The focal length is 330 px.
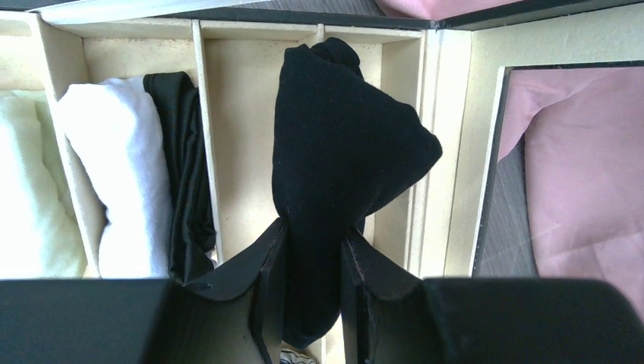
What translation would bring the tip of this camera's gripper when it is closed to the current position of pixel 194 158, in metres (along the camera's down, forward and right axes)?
(-0.032, 0.016, -0.059)

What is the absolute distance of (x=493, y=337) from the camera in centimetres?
3.1

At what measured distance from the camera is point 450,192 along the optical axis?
0.210 metres

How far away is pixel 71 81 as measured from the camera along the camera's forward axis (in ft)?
0.485

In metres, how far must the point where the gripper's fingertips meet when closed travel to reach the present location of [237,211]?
0.084

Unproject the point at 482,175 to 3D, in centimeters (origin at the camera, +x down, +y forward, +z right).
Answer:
(-0.6, 19.1, 9.6)

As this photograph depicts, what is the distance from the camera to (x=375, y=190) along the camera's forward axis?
11.6 centimetres

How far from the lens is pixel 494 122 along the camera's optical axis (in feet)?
0.594

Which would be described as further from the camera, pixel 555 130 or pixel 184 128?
pixel 555 130

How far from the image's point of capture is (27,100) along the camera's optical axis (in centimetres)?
14.3

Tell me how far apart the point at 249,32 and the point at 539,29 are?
0.137 m

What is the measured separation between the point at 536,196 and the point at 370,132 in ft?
0.828

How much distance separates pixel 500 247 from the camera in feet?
1.010

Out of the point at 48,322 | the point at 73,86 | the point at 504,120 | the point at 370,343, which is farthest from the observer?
the point at 504,120

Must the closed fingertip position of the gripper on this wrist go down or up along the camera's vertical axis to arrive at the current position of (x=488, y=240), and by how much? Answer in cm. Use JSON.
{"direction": "down", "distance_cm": 3.2}

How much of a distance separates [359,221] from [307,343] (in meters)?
0.053

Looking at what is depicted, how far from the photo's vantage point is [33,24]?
124 millimetres

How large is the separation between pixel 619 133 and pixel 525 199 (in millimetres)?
96

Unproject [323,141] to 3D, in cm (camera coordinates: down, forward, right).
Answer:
(-1.5, 11.2, 0.2)

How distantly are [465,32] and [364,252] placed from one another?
0.486ft

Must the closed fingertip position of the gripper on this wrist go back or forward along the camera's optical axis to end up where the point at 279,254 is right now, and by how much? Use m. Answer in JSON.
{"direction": "back", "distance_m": 0.043}

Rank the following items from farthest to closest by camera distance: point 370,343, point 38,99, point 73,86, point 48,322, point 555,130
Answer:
point 555,130
point 38,99
point 73,86
point 370,343
point 48,322

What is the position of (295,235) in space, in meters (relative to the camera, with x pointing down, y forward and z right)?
(0.018, 0.119, -0.008)

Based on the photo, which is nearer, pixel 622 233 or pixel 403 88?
pixel 403 88

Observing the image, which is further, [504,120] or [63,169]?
[504,120]

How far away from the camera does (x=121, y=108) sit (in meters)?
0.138

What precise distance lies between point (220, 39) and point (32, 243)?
5.38 inches
